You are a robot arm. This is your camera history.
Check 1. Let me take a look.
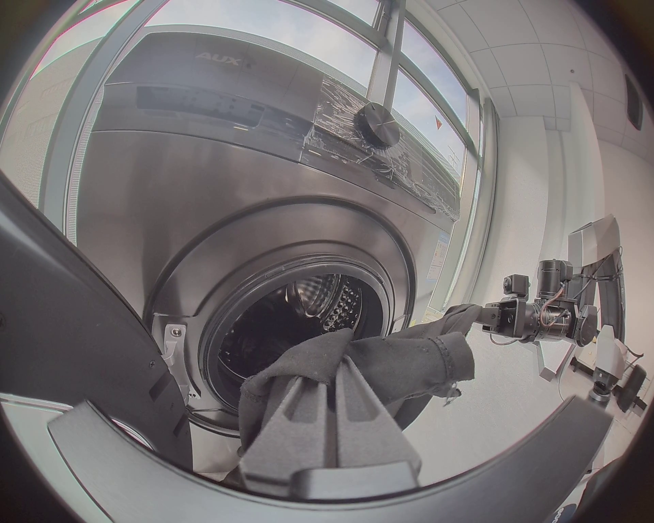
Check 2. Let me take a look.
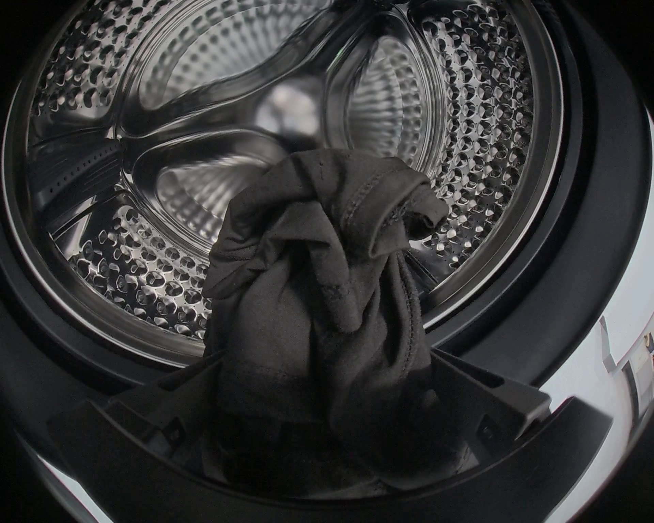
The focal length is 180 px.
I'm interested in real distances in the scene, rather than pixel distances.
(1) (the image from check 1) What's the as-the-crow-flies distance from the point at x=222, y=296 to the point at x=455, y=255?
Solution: About 2.140 m.
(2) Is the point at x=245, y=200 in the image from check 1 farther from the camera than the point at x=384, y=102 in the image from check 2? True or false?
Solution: False.
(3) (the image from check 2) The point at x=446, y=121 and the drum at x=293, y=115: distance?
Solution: About 0.245 m.
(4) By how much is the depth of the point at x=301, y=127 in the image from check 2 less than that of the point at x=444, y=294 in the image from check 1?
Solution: 1.555 m.
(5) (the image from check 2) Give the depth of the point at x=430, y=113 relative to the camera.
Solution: About 0.217 m.
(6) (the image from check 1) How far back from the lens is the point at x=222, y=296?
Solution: About 0.161 m.
